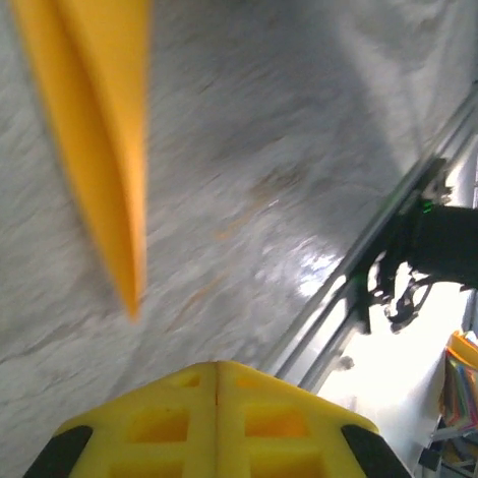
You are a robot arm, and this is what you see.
What is the up/down distance the TCP must travel in the tool frame to align with the orange-yellow paper plane? -> Up: 7.4cm.
what's the side-to-side gap from the fingers to the orange-yellow paper plane -> Left: 3.4cm.
After a 11cm push forward along its pointing axis, is the end effector still shy of the orange-yellow paper plane? Answer yes or no. -> No.
